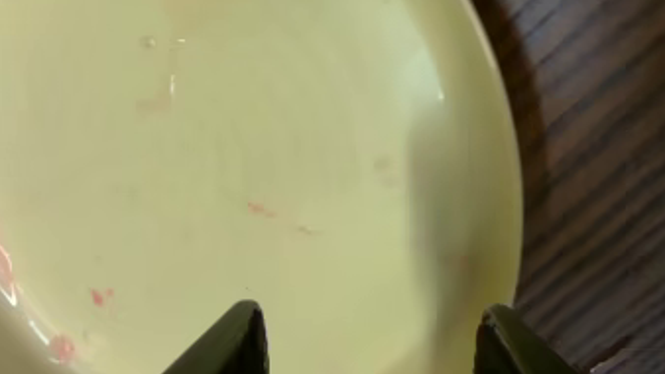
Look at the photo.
- How far must the arm move sideways so the gripper is aligned with the yellow-green plate at <183, 109>? I need it in inches.
- 1.9 inches to the left.
- Please estimate how far the yellow-green plate at <183, 109> lies ahead of the gripper tips along its pointing axis. I need it in inches.
- 3.2 inches.
